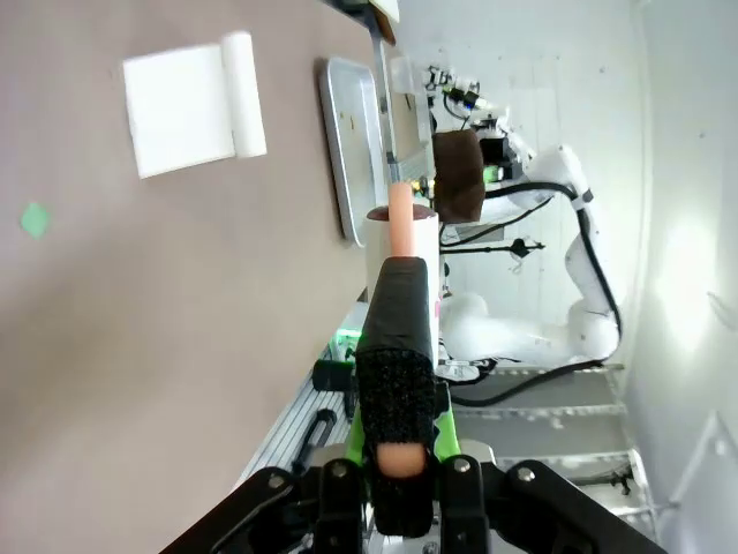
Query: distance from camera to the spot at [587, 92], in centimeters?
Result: It's about 296.2 centimeters away.
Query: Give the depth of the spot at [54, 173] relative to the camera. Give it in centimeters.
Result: Approximately 22.3 centimeters.
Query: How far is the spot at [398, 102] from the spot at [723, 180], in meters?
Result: Roughly 2.015 meters.
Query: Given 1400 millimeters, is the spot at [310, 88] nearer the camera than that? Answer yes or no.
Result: Yes
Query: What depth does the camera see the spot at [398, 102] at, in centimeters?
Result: Roughly 202.0 centimeters from the viewpoint.
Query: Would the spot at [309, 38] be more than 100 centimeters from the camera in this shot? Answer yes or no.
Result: No
